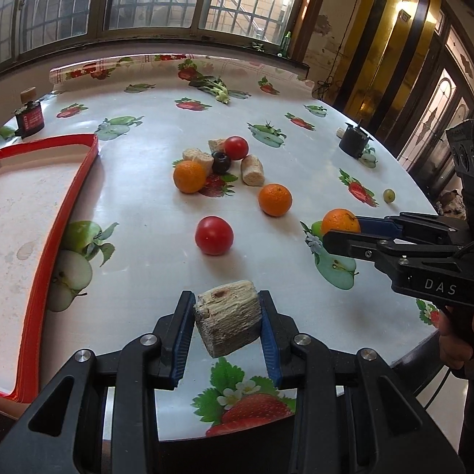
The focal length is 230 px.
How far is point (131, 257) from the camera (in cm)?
17.8
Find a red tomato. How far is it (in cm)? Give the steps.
Position in the image: (214, 235)
Endpoints: (195, 231), (233, 241)
Size in pixels = √((233 - 195)² + (241 - 231)²) = 39 px
Real size ≈ 3.2 cm
Distance from the camera = focal length × real size / size in pixels = 230 × 3.2 / 39 = 18.9 cm
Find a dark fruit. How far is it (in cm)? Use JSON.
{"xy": [221, 162], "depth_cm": 25.4}
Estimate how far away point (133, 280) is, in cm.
16.6
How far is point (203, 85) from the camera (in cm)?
49.7
